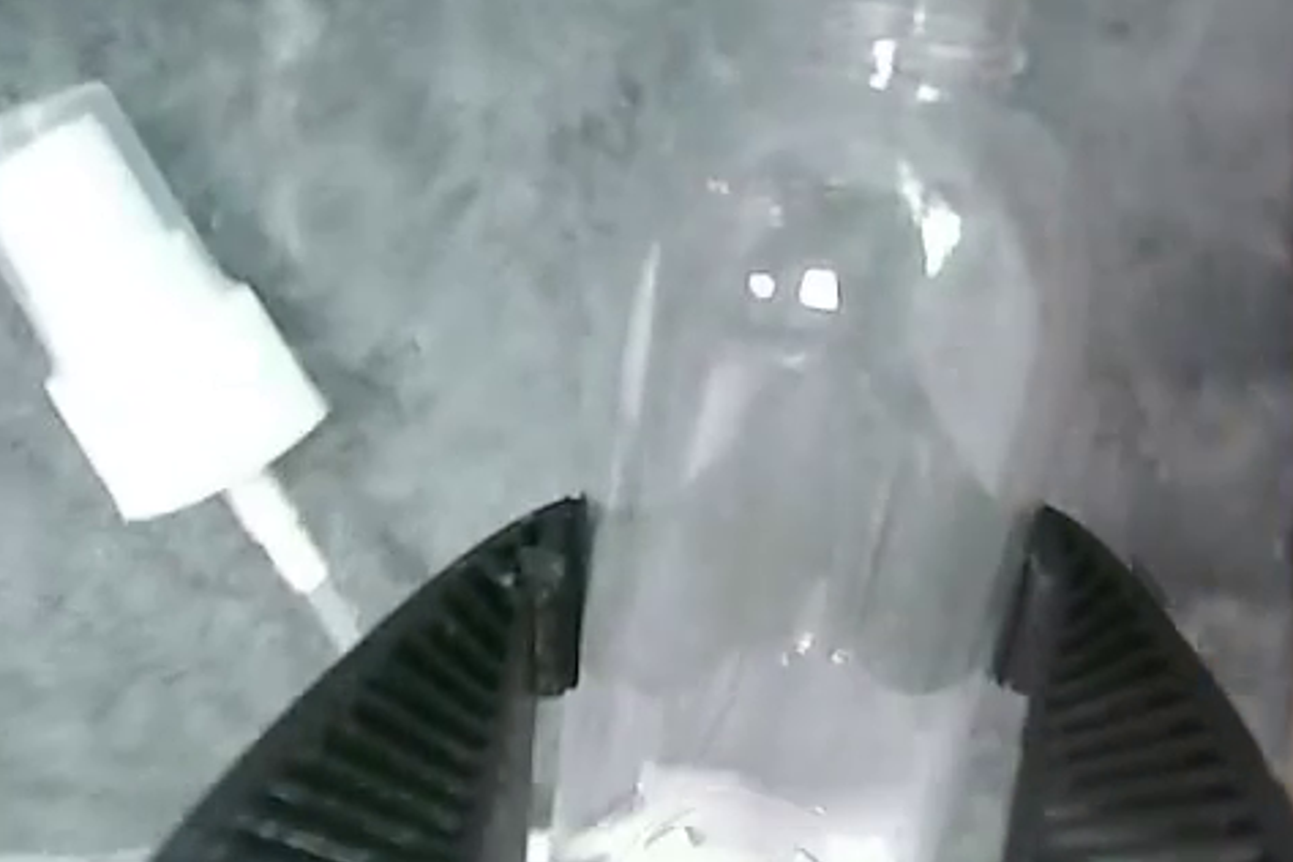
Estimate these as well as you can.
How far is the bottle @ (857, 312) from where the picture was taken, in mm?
roughly 134 mm
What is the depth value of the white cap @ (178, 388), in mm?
roughly 142 mm
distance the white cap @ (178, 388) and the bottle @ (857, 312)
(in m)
roughly 0.078 m
